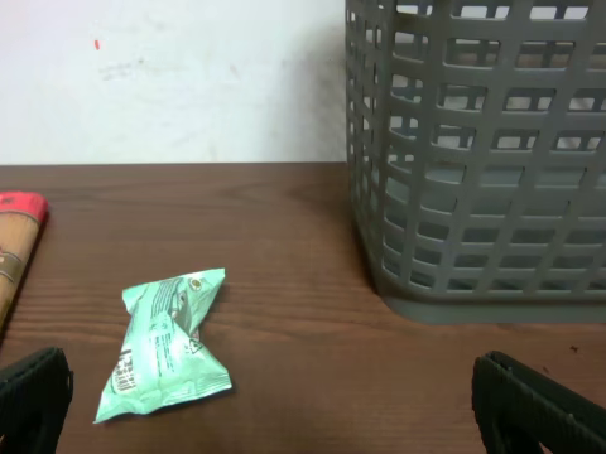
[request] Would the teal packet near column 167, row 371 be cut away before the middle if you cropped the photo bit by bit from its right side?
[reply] No
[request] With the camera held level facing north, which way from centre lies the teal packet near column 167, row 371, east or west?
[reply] West
